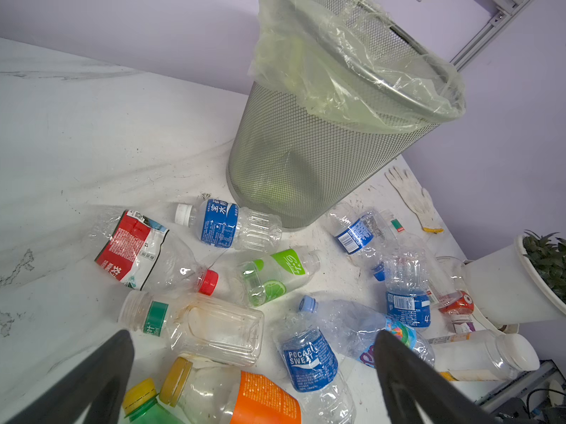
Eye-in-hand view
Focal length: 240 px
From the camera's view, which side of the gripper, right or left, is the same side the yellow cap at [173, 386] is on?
left
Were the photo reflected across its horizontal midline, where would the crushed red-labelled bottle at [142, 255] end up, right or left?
left
